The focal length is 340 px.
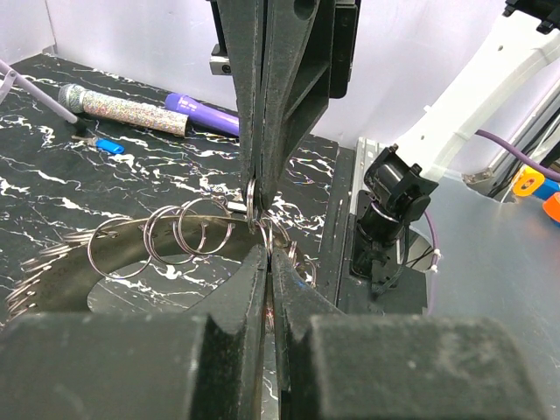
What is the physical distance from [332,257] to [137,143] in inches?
15.24

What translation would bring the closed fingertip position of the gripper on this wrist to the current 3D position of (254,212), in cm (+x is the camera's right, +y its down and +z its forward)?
(-0.7, -1.8, 0.1)

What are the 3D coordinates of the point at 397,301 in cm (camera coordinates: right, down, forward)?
(17.2, 12.3, 47.4)

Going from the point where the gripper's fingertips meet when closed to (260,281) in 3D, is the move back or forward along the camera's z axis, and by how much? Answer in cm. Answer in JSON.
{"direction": "back", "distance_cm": 4.7}

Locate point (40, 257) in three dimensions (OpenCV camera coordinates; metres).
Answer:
(-0.269, 0.052, 0.392)

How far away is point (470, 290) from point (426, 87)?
0.390m

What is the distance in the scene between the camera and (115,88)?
0.720 meters

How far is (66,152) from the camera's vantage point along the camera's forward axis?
1.801 feet

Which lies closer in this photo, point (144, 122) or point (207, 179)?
point (207, 179)

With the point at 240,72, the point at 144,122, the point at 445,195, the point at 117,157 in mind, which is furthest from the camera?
the point at 445,195

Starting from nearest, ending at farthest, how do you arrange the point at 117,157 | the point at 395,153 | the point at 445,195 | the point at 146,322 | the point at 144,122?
the point at 146,322 → the point at 395,153 → the point at 117,157 → the point at 144,122 → the point at 445,195

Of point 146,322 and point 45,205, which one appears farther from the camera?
point 45,205

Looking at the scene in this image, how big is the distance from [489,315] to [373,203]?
9.15 inches

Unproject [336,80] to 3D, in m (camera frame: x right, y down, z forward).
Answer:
(0.034, -0.072, 0.185)

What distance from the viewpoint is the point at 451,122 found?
0.406 m

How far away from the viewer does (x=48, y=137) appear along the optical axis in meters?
0.566

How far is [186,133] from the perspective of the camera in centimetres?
65.4

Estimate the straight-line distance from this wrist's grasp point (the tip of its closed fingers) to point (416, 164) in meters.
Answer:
0.347

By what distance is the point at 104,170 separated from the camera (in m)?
0.538

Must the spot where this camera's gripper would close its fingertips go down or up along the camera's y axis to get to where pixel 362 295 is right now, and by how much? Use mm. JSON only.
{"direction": "down", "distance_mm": 96}

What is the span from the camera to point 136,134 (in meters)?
0.621

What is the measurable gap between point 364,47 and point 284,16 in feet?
1.921

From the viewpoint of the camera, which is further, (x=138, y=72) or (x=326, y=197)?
(x=138, y=72)

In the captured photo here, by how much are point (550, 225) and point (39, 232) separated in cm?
90.1

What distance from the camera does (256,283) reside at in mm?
99

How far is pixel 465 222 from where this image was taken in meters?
0.639
